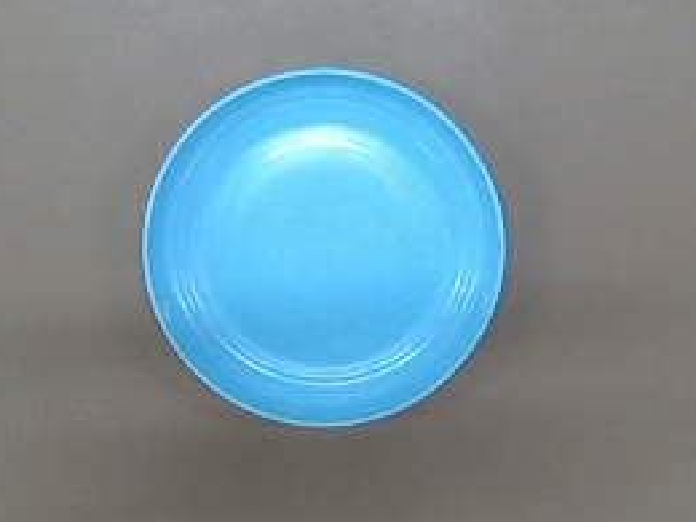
Question: How far is the spot at pixel x=180, y=33 from where the picture was taken (inches)?
Answer: approx. 22.5 inches

Question: Find the distance between the spot at pixel x=370, y=9 and the camera. Give it in inches.
Answer: approx. 22.5 inches

Question: What's the range from the camera to the spot at pixel x=592, y=314 (inches)?
Answer: approx. 23.7 inches

Question: What's the distance to the spot at pixel x=480, y=338 from the camera position (inches)?
Answer: approx. 22.6 inches

Question: Find the distance between the spot at pixel x=279, y=172 and the camera. Give it in inches.
Answer: approx. 22.8 inches

Question: Please tell me the depth of the spot at pixel x=279, y=247 as seen from the camera. Give it in inches.
Answer: approx. 23.0 inches

Question: depth of the spot at pixel x=191, y=509
Give it in inches.
Answer: approx. 24.2 inches

